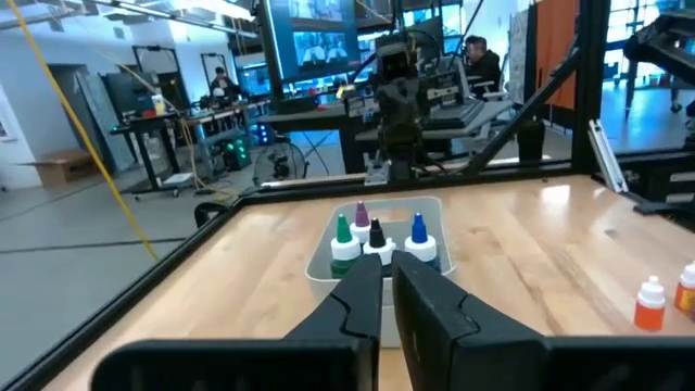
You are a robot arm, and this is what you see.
Which way the small pale-grey rectangular plastic bin @ (399,229) moves to reach the orange-tinted bottle @ (649,308), left or right in the image: right.
The vertical direction in the image that takes the gripper toward the orange-tinted bottle @ (649,308) is down.
toward the orange-tinted bottle @ (649,308), the camera-relative depth direction for the small pale-grey rectangular plastic bin @ (399,229): closer
The vertical direction in the picture that takes the small pale-grey rectangular plastic bin @ (399,229) to the orange-tinted bottle @ (649,308) is down.
